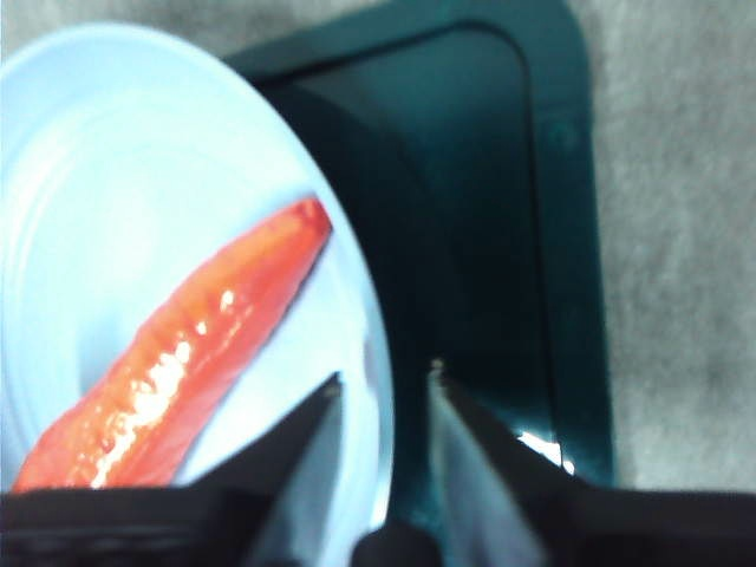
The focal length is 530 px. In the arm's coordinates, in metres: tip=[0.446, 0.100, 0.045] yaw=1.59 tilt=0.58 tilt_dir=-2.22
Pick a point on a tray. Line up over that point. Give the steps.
Tray: at (496, 236)
Going straight down, the gripper lands at: (391, 409)
Offset right in the picture: about 0.019 m
Offset up in the picture: about 0.041 m
Picture right, in the arm's axes = (cos(yaw), sin(yaw)) = (cos(1.59), sin(1.59)) = (-0.019, 1.000)
Picture up, in the arm's axes = (-sin(yaw), cos(yaw)) = (-1.000, -0.019)
Move = offset right * picture right + offset up * picture up = 0.019 * (-0.019, 1.000) + 0.041 * (-1.000, -0.019) = (-0.041, 0.018) m
New position = tip + move = (0.446, 0.100) + (-0.041, 0.018) = (0.405, 0.118) m
Distance to move = sqrt((-0.041)^2 + 0.018^2) = 0.045 m
Lined up before the move (within 0.02 m)? 0.045 >= 0.02, so no
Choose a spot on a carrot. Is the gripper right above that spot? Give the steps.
Carrot: at (202, 356)
Going straight down, the gripper lands at: (391, 409)
Offset right in the picture: about -0.055 m
Offset up in the picture: about 0.008 m
Picture right, in the arm's axes = (cos(yaw), sin(yaw)) = (cos(1.59), sin(1.59)) = (-0.019, 1.000)
Picture up, in the arm's axes = (-sin(yaw), cos(yaw)) = (-1.000, -0.019)
Move = offset right * picture right + offset up * picture up = -0.055 * (-0.019, 1.000) + 0.008 * (-1.000, -0.019) = (-0.007, -0.055) m
New position = tip + move = (0.446, 0.100) + (-0.007, -0.055) = (0.439, 0.045) m
Distance to move = sqrt((-0.007)^2 + (-0.055)^2) = 0.055 m
Lined up (within 0.02 m)? 0.055 >= 0.02, so no
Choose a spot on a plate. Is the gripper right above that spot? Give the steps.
Plate: at (119, 177)
Going straight down, the gripper lands at: (391, 409)
Offset right in the picture: about -0.107 m
Offset up in the picture: about 0.061 m
Picture right, in the arm's axes = (cos(yaw), sin(yaw)) = (cos(1.59), sin(1.59)) = (-0.019, 1.000)
Picture up, in the arm's axes = (-sin(yaw), cos(yaw)) = (-1.000, -0.019)
Move = offset right * picture right + offset up * picture up = -0.107 * (-0.019, 1.000) + 0.061 * (-1.000, -0.019) = (-0.059, -0.108) m
New position = tip + move = (0.446, 0.100) + (-0.059, -0.108) = (0.387, -0.008) m
Distance to move = sqrt((-0.059)^2 + (-0.108)^2) = 0.123 m
Lined up (within 0.02 m)? 0.123 >= 0.02, so no
